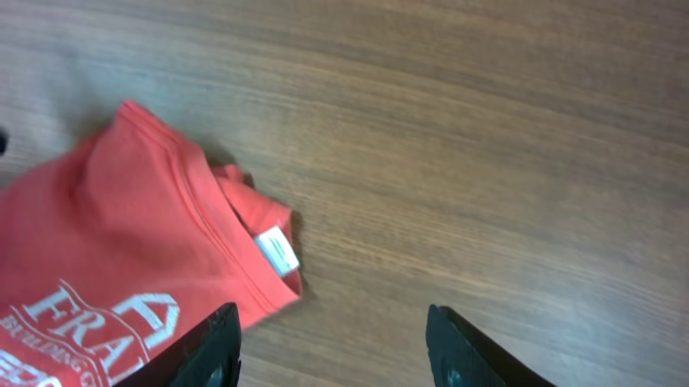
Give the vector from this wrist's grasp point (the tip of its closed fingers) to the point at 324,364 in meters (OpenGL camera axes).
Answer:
(-0.011, -0.083, -0.142)

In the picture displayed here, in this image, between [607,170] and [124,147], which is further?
[607,170]

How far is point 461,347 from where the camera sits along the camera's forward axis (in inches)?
2.82

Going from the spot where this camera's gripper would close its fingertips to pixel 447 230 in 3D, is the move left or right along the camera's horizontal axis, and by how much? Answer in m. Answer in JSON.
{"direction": "right", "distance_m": 0.077}

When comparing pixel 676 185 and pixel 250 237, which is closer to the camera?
pixel 250 237

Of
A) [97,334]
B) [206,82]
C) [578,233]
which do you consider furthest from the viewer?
[206,82]

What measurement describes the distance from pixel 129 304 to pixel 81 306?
0.030 meters

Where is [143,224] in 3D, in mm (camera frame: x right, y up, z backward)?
(-131, -21, -230)

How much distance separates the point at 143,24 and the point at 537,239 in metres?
0.355

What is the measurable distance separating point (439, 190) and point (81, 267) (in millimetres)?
250

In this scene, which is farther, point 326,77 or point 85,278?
point 326,77

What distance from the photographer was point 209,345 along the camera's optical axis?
71 mm

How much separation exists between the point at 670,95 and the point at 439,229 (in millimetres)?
213

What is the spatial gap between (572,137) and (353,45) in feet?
0.604

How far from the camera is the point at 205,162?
22.7cm

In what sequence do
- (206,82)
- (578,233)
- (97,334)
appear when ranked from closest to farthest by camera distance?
(97,334)
(578,233)
(206,82)

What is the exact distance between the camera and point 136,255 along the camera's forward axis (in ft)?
0.751

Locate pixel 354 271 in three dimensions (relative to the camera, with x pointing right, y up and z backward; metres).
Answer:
(0.010, -0.056, -0.248)

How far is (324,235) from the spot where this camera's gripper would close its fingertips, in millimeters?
158

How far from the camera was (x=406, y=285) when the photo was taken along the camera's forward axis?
0.245 m

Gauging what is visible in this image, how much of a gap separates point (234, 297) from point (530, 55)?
0.952 ft

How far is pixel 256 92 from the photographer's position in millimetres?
275

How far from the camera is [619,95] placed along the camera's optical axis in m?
0.271

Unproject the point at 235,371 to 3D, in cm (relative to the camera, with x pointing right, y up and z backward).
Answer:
(-2.7, -4.6, -8.9)

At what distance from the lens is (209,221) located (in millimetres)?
229

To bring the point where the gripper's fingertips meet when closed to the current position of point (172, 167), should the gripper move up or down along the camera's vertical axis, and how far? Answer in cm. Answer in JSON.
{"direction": "up", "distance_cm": 5.1}

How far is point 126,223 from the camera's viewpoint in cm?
22.9
